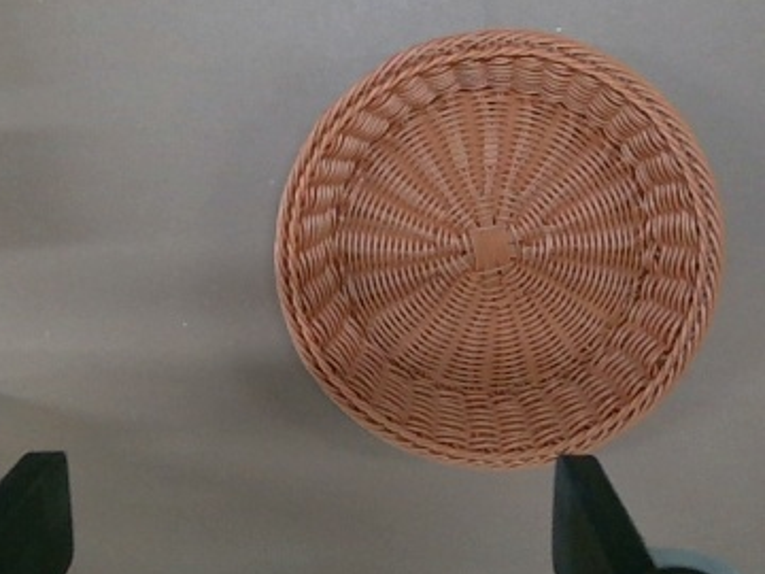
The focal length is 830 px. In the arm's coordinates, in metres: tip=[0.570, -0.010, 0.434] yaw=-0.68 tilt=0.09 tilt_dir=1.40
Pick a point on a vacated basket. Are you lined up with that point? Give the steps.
Vacated basket: pixel (502, 249)
Going straight down, the gripper lands at: (385, 223)
Gap right in the image ≈ 0.082 m
Gap up in the image ≈ -0.019 m
Image right, in the arm's axes = (cos(yaw), sin(yaw)) = (cos(-0.68), sin(-0.68)) = (0.778, -0.629)
Image up, in the arm's axes = (-sin(yaw), cos(yaw)) = (0.629, 0.778)
Move = gap right * image right + gap up * image up = 0.082 * (0.778, -0.629) + (-0.019) * (0.629, 0.778) = (0.052, -0.066) m
New position = tip + move = (0.570, -0.010) + (0.052, -0.066) = (0.622, -0.076) m
Distance to move = sqrt(0.052^2 + (-0.066)^2) = 0.084 m
Lined up (within 0.02 m)? 0.084 >= 0.02, so no
